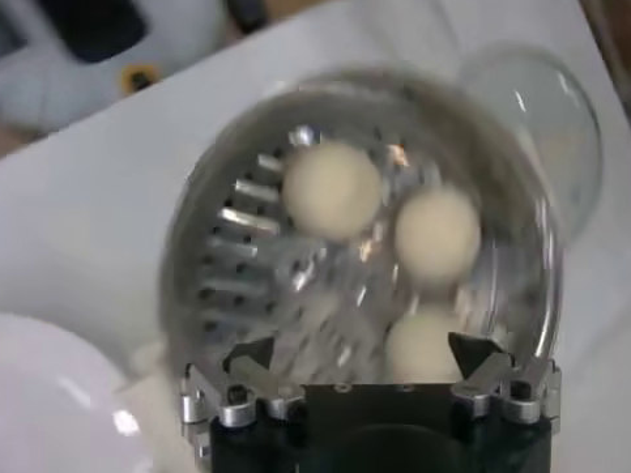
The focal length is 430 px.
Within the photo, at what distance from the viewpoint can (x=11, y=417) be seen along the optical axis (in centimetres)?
40.9

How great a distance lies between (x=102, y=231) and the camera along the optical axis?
44.0cm

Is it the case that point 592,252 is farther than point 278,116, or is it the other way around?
point 592,252

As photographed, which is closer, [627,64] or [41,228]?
[41,228]

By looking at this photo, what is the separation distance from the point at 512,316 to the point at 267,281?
211 millimetres

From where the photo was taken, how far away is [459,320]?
0.357 m

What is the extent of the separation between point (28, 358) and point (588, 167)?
0.722 meters

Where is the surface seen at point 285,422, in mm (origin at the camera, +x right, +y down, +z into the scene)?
(-10, 64, 147)

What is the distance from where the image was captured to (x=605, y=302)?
61.8cm

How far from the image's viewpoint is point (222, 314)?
32.7cm

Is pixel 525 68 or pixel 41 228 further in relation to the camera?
pixel 525 68

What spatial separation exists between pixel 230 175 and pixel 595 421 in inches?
20.61

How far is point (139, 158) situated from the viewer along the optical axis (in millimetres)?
451

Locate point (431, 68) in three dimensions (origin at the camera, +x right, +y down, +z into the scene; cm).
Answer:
(14.7, -21.1, 53.8)

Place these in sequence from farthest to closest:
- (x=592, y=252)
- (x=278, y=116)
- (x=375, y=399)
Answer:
(x=592, y=252) → (x=278, y=116) → (x=375, y=399)

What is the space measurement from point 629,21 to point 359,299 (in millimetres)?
1880

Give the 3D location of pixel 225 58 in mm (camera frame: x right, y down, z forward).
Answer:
(-97, -193, 478)

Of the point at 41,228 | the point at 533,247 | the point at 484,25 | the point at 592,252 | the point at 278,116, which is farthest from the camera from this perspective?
the point at 592,252

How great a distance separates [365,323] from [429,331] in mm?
54

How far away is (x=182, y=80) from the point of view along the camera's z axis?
1.528ft

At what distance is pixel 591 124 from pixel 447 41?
25.7 centimetres

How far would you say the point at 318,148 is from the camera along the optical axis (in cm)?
32.1

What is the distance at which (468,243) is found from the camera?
1.116 feet
